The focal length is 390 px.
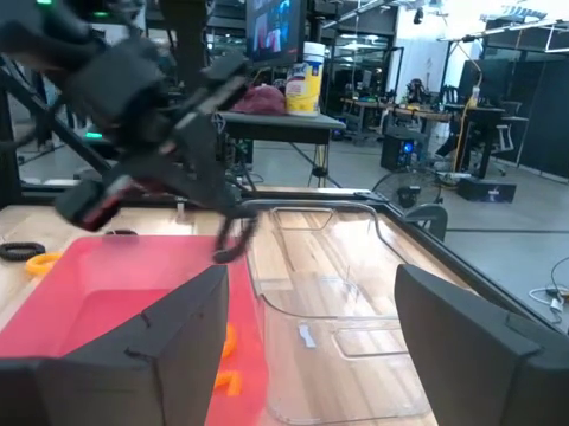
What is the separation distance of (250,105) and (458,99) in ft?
12.737

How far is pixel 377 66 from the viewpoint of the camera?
16.730 feet

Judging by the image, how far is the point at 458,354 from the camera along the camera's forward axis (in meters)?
0.076

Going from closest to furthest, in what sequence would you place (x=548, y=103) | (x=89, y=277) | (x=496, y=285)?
(x=89, y=277), (x=496, y=285), (x=548, y=103)

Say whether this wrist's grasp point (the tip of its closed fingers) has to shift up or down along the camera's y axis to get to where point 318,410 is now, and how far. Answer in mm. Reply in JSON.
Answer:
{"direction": "down", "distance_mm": 144}

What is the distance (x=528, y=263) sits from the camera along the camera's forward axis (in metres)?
2.624

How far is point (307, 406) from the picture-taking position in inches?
12.46

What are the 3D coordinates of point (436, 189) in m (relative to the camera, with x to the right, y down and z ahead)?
(1.224, -0.185, 3.093)

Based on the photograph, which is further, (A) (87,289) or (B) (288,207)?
(B) (288,207)

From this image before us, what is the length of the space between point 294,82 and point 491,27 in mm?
4756

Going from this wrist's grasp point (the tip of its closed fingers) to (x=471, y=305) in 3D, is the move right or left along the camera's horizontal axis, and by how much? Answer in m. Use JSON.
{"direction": "right", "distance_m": 0.029}

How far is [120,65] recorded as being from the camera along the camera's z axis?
0.785ft

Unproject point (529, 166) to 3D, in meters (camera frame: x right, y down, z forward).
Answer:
(3.138, -0.600, 4.921)

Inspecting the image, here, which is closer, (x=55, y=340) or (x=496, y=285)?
(x=55, y=340)

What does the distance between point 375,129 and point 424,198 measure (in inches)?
101.41

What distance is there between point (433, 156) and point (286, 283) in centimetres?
449.8

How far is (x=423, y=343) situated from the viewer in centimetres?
9.0

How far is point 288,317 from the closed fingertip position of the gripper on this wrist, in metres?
0.336

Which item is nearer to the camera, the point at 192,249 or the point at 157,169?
the point at 157,169

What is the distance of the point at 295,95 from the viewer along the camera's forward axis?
1.149m

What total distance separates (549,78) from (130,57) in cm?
573.1

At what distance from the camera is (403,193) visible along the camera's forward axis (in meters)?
2.808

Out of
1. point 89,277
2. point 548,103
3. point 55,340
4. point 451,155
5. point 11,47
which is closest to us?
point 11,47

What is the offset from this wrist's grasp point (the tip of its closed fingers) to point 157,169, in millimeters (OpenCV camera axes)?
(-103, -51, 171)

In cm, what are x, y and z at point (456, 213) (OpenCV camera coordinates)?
(159.0, 0.6, 354.5)

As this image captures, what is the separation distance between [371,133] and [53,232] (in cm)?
502.8

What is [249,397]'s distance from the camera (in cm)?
24.8
